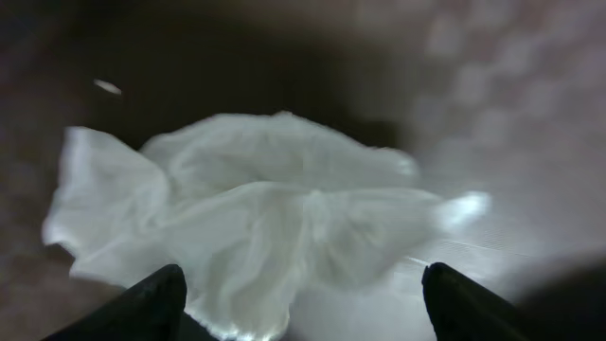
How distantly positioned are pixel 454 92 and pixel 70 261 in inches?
5.87

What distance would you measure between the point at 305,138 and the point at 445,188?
0.168 ft

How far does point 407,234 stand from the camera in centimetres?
10.8

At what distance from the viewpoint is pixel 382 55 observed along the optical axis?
9.7cm

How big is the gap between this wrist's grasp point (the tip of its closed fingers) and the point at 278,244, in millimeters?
16

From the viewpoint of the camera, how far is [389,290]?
114 mm

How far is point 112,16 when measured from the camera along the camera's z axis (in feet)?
0.31

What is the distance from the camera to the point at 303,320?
0.12 meters

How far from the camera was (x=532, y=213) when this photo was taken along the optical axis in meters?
0.11

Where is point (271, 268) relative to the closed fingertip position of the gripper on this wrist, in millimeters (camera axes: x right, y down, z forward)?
(-11, 0, 11)

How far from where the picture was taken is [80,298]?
0.383 ft

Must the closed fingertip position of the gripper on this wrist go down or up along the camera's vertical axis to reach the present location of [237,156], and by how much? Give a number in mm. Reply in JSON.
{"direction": "up", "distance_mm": 38}

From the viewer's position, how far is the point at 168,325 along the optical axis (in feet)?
0.28

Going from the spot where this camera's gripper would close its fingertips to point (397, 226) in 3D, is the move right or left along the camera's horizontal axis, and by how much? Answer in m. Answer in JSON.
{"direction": "right", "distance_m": 0.033}

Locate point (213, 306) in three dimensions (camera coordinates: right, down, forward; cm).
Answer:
(-3.2, 4.7, 10.6)

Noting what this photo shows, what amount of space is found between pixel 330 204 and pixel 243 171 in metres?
0.03

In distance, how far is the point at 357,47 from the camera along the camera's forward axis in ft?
0.32

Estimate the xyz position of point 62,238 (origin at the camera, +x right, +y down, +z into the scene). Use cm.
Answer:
(-8.8, 2.4, 11.0)

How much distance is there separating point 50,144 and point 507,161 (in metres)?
0.15

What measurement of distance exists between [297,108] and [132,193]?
64mm

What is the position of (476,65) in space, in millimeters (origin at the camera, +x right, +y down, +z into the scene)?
(54, -33, 97)

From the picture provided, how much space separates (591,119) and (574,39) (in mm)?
27
